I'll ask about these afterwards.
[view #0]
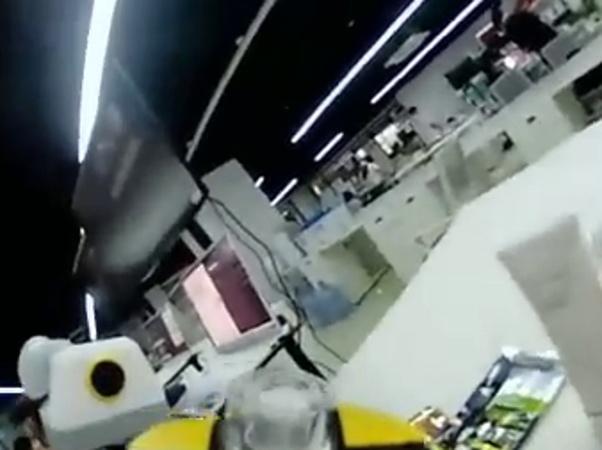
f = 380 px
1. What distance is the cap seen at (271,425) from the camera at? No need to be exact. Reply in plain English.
From where the picture was taken, the cap seen at (271,425) is about 0.1 meters away.
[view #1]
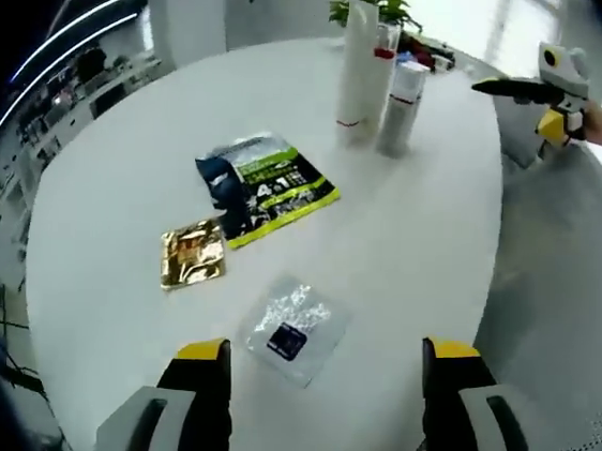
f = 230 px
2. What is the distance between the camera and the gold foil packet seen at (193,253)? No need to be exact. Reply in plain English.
The camera sees the gold foil packet seen at (193,253) at a depth of 0.2 meters.
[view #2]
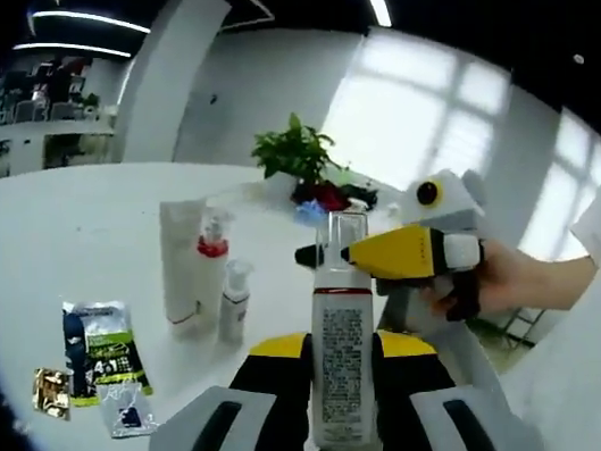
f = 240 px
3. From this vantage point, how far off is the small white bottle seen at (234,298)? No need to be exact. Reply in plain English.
Relative to the camera, the small white bottle seen at (234,298) sits at a depth of 0.3 meters.
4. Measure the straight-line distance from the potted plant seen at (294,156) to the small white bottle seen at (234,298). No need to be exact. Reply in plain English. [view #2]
The small white bottle seen at (234,298) lies at a distance from the potted plant seen at (294,156) of about 0.7 meters.
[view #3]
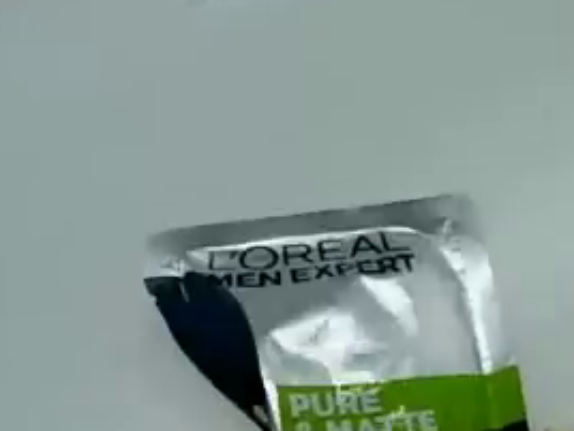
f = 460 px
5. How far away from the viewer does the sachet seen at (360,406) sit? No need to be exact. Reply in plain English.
The camera's distance to the sachet seen at (360,406) comes out to 0.1 meters.
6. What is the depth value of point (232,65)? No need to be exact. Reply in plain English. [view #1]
Point (232,65) lies at roughly 0.6 meters from the camera.
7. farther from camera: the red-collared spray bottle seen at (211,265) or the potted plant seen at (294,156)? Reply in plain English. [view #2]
Depth comparison of the red-collared spray bottle seen at (211,265) and the potted plant seen at (294,156): the farther is the potted plant.
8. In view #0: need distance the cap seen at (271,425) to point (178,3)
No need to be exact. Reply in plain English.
The distance from the cap seen at (271,425) to point (178,3) is 2.8 meters.
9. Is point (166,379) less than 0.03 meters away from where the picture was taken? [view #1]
No
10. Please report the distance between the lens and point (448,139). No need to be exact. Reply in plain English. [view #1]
From the lens, point (448,139) is about 0.3 meters away.
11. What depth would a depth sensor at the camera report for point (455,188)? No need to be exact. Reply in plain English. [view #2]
Looking through the camera, point (455,188) is about 0.2 meters away.
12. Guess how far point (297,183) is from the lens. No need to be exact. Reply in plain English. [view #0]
From the lens, point (297,183) is about 5.5 meters away.
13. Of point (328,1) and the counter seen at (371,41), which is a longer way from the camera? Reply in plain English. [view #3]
Measured from the camera, the farther of point (328,1) and the counter seen at (371,41) is point (328,1).
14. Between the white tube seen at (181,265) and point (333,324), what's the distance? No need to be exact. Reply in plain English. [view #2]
Measured in 3D, the distance from the white tube seen at (181,265) to point (333,324) is 0.2 meters.
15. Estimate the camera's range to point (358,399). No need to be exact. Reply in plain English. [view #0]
The distance between the lens and point (358,399) is 0.6 meters.
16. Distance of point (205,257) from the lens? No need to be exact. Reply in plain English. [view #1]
Point (205,257) appears at a camera distance of 0.2 meters.
